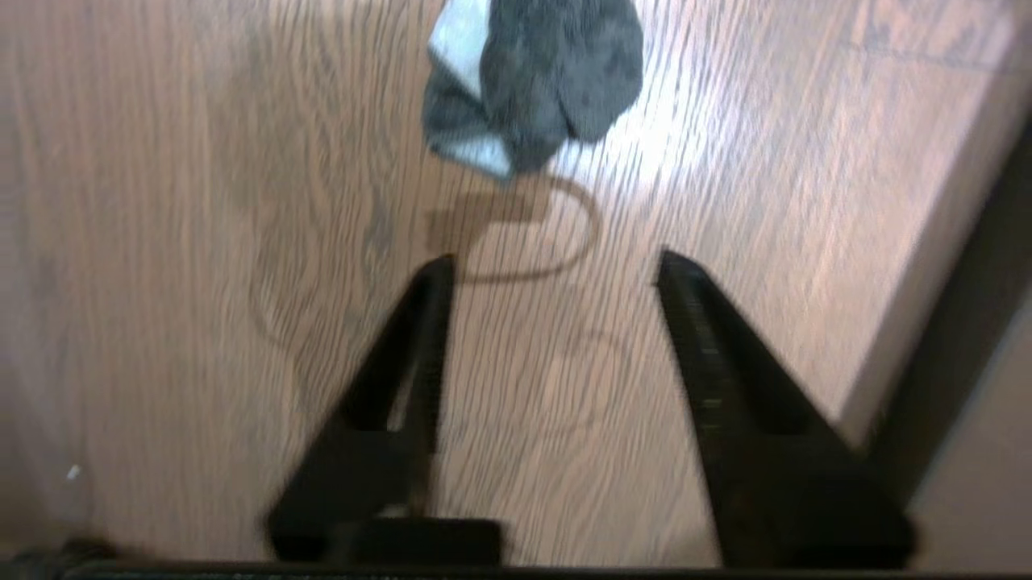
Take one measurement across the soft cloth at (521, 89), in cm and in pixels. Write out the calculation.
Actual size ≈ 12.9 cm
Edge pixels: (426, 89), (640, 89)
Size in the image = 640 - 426 = 214 px
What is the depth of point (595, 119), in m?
0.289
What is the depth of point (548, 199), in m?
0.352
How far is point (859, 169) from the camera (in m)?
0.350
